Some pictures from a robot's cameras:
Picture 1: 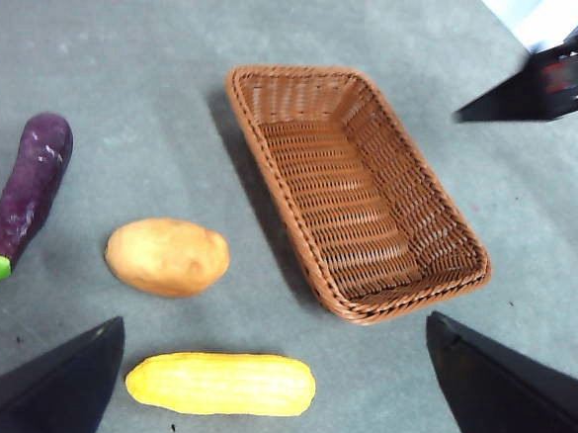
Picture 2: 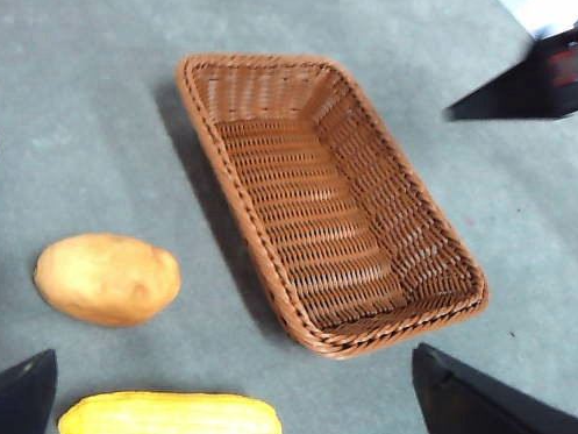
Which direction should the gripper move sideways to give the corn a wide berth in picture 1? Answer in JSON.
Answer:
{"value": "right"}
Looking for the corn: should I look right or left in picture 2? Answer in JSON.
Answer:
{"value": "left"}
